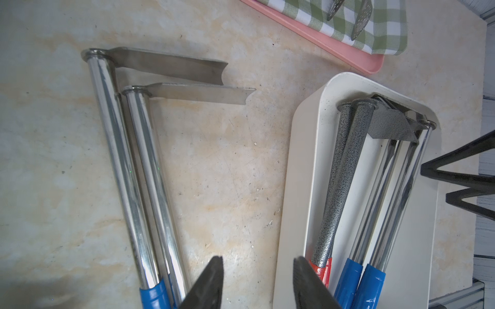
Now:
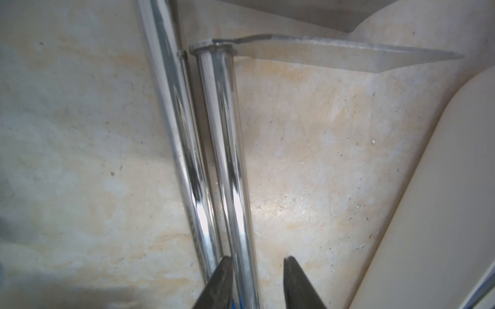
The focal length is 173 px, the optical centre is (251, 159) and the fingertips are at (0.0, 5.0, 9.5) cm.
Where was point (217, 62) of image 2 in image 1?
[138, 98]
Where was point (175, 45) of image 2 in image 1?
[113, 92]
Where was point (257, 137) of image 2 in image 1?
[173, 143]
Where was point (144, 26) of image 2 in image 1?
[94, 81]
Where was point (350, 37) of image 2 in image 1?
[223, 87]
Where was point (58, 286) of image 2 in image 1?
out of view
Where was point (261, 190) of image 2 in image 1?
[181, 180]
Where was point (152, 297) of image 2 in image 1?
[86, 287]
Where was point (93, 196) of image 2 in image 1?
[44, 190]
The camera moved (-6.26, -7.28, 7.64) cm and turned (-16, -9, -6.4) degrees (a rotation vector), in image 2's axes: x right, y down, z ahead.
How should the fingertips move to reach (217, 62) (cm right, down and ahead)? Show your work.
In image 1: (138, 98)
Lens distortion: small
With the camera's turn undone = (138, 98) rotated by (16, 9, 6.4) degrees = (170, 32)
Shift in x = 170 - 217 = -47 px
Pixels from centre = 170 - 251 = -81 px
Depth = (focal length * move right - pixels from centre * move ahead) / shift = (173 * (-6.26) - (-81) * 7.64) / (-47) = (-1082.98 - (-618.84)) / (-47) = -464.14 / (-47) = 9.9 cm
Right of the camera: about -1.9 cm
Down from the camera: about -5.2 cm
From the fingertips = (right, down, depth) - fingertips = (-1.9, -5.2, 9.9) - (0.0, 5.0, 9.5) = (-1.9, -10.2, 0.4) cm
Is that point where the fingertips would close? no
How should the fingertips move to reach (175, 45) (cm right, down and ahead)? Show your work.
In image 1: (113, 92)
Lens distortion: small
With the camera's turn undone = (113, 92) rotated by (16, 9, 6.4) degrees = (146, 24)
Shift in x = 146 - 175 = -29 px
Pixels from centre = 146 - 251 = -105 px
Depth = (focal length * move right - pixels from centre * move ahead) / shift = (173 * (-6.26) - (-105) * 7.64) / (-29) = (-1082.98 - (-802.2)) / (-29) = -280.78 / (-29) = 9.7 cm
Right of the camera: about -4.2 cm
Down from the camera: about -6.0 cm
From the fingertips = (right, down, depth) - fingertips = (-4.2, -6.0, 9.7) - (0.0, 5.0, 9.5) = (-4.2, -11.0, 0.2) cm
Is that point where the fingertips would close? no
